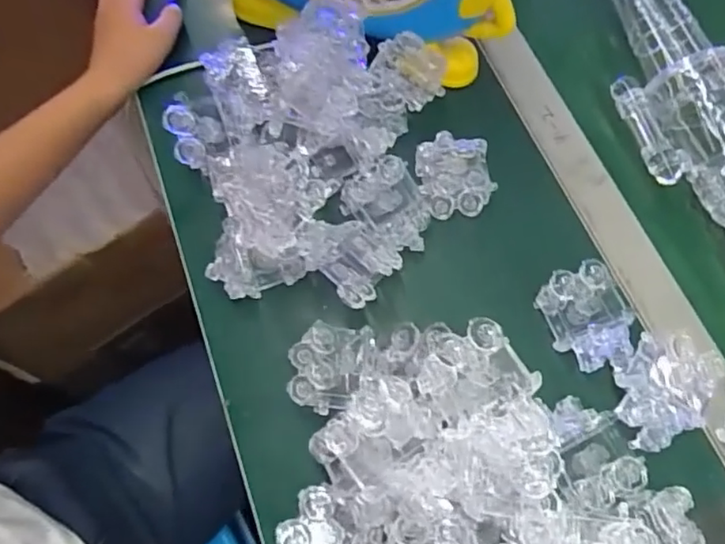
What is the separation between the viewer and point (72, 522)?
1.635ft

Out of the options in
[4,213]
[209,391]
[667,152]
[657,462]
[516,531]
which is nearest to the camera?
[516,531]

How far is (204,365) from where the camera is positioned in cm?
64.5

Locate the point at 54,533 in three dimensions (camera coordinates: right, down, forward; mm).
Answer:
(-232, 198, 466)

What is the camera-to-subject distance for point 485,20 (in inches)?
18.37

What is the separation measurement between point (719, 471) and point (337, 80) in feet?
1.259

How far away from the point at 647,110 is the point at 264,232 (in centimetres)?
32.5

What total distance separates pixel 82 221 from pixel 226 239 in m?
0.776

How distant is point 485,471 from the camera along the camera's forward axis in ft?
1.091

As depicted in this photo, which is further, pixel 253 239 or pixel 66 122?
pixel 66 122

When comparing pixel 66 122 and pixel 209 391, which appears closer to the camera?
pixel 66 122

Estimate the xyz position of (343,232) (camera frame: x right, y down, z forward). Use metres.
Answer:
(-0.013, -0.028, 0.419)

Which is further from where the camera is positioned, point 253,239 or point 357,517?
point 253,239

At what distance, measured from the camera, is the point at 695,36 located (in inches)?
19.25

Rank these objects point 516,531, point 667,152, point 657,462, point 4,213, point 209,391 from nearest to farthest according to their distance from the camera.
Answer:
point 516,531
point 657,462
point 667,152
point 4,213
point 209,391

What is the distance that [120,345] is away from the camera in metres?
0.895

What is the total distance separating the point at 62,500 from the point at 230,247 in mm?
268

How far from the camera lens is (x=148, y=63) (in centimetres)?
52.6

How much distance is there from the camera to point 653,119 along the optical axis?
47.8cm

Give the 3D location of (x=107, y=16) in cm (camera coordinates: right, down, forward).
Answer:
(-21.6, -21.7, 52.0)

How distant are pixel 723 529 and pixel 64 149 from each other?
57.1 cm

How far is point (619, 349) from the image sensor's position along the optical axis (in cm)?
40.1

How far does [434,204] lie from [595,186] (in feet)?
0.446
